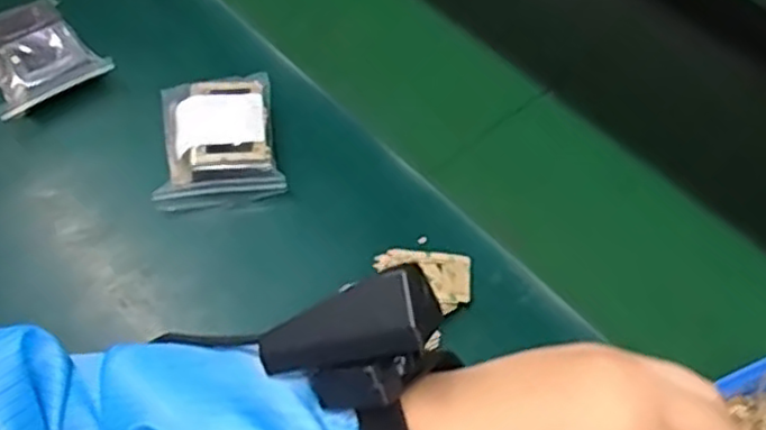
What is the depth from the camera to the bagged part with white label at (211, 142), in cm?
55.0
